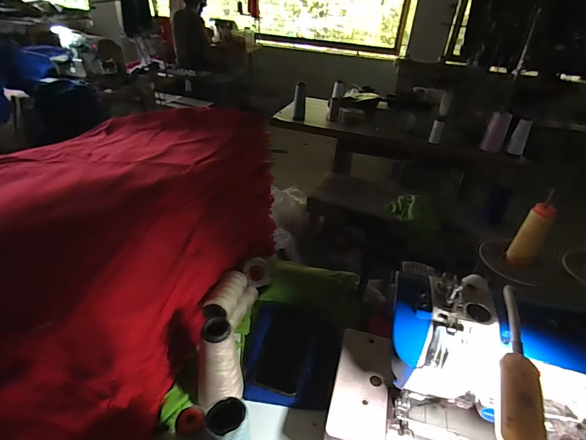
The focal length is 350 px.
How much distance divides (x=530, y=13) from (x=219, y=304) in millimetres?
1933

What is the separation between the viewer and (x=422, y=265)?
3.000 feet

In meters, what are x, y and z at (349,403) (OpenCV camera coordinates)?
(0.079, 0.259, 0.493)

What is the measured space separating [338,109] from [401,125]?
327 mm

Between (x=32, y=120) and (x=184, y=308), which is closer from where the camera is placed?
(x=184, y=308)

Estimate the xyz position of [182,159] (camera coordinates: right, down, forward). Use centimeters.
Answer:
(-20.2, -11.0, 64.1)

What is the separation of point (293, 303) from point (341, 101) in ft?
4.55

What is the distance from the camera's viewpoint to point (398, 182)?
83.66 inches

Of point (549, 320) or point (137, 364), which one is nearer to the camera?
point (549, 320)

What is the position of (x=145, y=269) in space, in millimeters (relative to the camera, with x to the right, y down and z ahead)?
(-201, 68, 480)

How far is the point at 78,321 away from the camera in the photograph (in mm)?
385

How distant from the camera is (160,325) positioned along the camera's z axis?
504 mm

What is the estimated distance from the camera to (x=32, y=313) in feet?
1.28

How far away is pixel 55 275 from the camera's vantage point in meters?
0.41

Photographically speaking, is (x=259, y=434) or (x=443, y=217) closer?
(x=259, y=434)

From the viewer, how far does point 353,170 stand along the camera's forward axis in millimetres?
2624

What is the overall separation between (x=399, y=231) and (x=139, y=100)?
1779mm

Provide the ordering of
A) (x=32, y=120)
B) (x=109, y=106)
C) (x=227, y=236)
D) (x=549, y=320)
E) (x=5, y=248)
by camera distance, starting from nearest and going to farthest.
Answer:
1. (x=549, y=320)
2. (x=5, y=248)
3. (x=227, y=236)
4. (x=32, y=120)
5. (x=109, y=106)

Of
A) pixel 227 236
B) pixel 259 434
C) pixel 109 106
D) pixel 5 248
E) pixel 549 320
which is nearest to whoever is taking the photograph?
pixel 549 320

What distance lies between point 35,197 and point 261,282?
1.369 ft

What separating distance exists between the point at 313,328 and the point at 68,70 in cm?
236.2

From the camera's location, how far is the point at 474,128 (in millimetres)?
1702

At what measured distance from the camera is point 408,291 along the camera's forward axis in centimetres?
38.1
